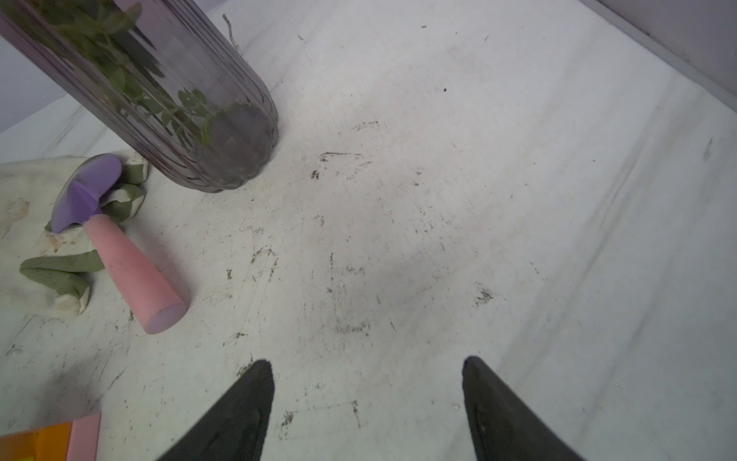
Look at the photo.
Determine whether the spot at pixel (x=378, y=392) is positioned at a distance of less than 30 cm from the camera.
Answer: Yes
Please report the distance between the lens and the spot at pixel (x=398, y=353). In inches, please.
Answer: Around 6.1 in
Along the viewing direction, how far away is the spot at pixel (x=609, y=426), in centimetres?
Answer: Around 12.7 cm
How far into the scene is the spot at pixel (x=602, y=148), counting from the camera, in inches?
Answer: Around 6.7 in
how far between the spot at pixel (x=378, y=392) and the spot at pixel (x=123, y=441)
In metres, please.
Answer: Around 0.173 m
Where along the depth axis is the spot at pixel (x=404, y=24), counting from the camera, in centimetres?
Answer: Around 24.3 cm
